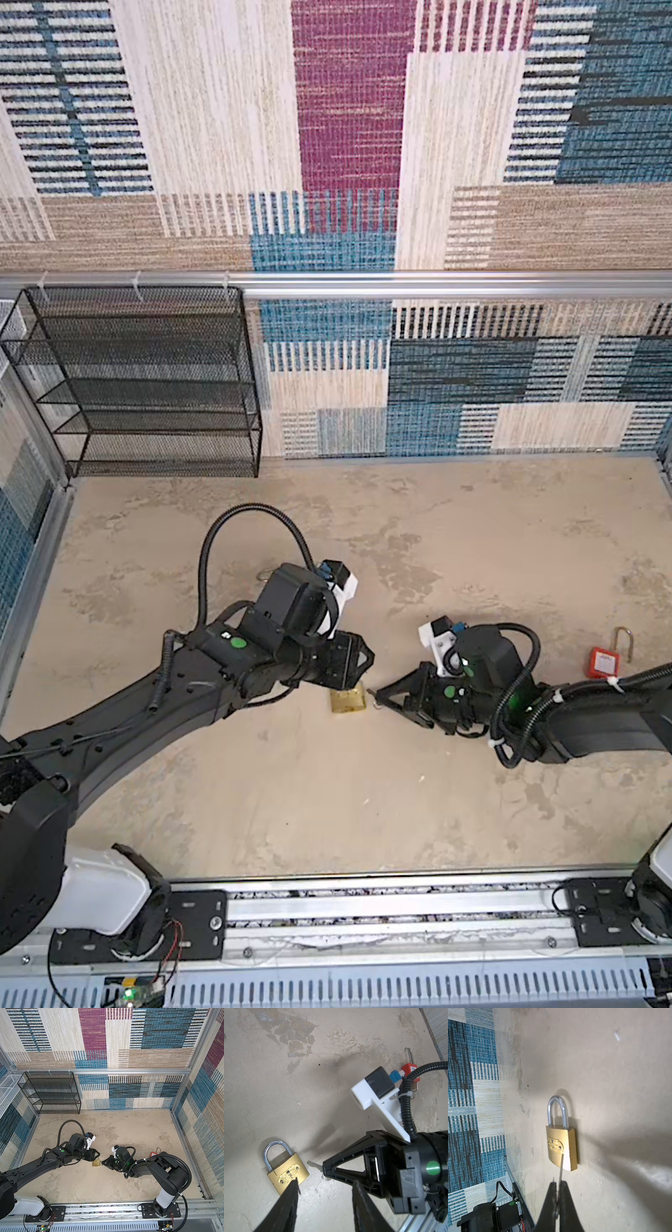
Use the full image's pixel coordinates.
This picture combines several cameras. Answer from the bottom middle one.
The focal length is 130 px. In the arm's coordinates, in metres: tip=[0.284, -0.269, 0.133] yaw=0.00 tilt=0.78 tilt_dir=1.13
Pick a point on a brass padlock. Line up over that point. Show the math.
Brass padlock: at (289, 1172)
Where the gripper would land: (297, 1168)
Error right in the image ≈ -0.011 m
Error up in the image ≈ -0.004 m
Image right, in the arm's axes = (cos(yaw), sin(yaw)) = (cos(0.00), sin(0.00)) = (1.000, 0.000)
Image up, in the arm's axes = (-sin(yaw), cos(yaw)) = (0.000, 1.000)
Move = error right × image right + error up × image up = -0.011 × (1.000, 0.000) + (-0.004) × (0.000, 1.000) = (-0.011, -0.004) m
Goal = tip + move = (0.284, -0.269) + (-0.011, -0.004) = (0.273, -0.273) m
Distance to move = √((-0.011)² + (-0.004)²) = 0.012 m
Lined up already (within 0.02 m)? 0.012 < 0.02, so yes
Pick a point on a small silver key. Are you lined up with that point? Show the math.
Small silver key: at (313, 1164)
Where the gripper would land: (297, 1168)
Error right in the image ≈ 0.027 m
Error up in the image ≈ 0.004 m
Image right, in the arm's axes = (cos(yaw), sin(yaw)) = (cos(0.00), sin(0.00)) = (1.000, 0.000)
Image up, in the arm's axes = (-sin(yaw), cos(yaw)) = (0.000, 1.000)
Move = error right × image right + error up × image up = 0.027 × (1.000, 0.000) + 0.004 × (0.000, 1.000) = (0.027, 0.004) m
Goal = tip + move = (0.284, -0.269) + (0.027, 0.004) = (0.311, -0.265) m
Distance to move = √(0.027² + 0.004²) = 0.027 m
Lined up (within 0.02 m)? 0.027 ≥ 0.02, so no
